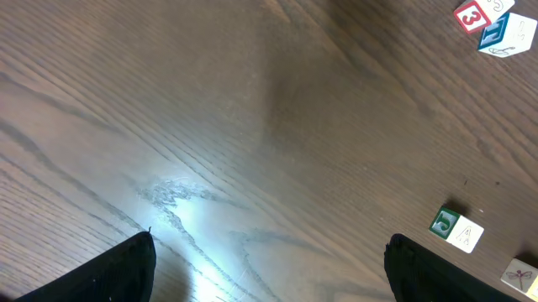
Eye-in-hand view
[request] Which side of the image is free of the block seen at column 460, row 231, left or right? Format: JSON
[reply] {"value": "left"}
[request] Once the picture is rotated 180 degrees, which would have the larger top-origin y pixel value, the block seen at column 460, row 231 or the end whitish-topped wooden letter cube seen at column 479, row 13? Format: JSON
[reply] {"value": "the end whitish-topped wooden letter cube"}
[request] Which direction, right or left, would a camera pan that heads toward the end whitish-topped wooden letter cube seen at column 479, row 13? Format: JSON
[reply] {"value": "right"}
